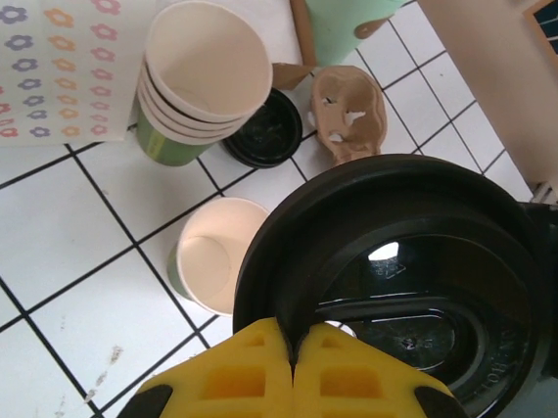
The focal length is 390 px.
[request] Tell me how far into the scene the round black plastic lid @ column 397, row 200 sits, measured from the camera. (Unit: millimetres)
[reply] It's roughly 90 mm from the lens.
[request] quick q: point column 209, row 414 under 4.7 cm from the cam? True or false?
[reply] false
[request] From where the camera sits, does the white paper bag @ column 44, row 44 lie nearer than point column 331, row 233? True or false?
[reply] false
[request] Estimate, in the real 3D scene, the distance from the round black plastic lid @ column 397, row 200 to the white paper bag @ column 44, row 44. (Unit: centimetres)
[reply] roughly 24 cm
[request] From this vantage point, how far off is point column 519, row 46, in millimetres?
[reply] Around 623 mm.
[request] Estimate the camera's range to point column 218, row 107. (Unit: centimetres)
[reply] Estimated at 35 cm.
